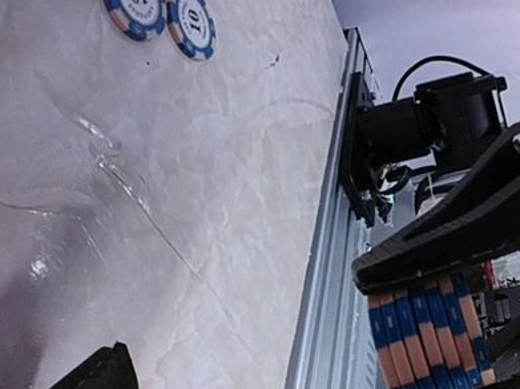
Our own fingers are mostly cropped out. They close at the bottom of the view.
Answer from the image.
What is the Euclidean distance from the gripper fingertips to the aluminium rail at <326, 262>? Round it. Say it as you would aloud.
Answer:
twenty-two centimetres
